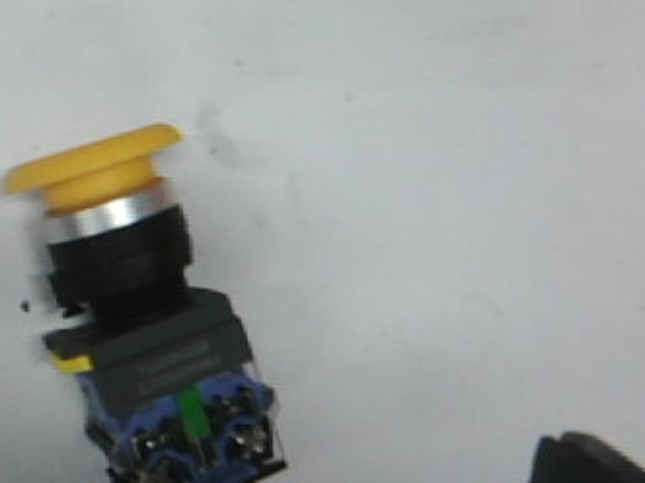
Along the viewing direction, how far away is the spot at (205, 386)? I need it in cm.
19.7 centimeters
In this image, is the spot at (205, 150) over 36 centimeters away from the camera? Reply YES or NO.
NO
Let me know the depth of the spot at (523, 339). I need it in cm.
26.1 centimeters
Please tell me the depth of the spot at (363, 421) as seen from the camera. I need it in cm.
24.1 centimeters
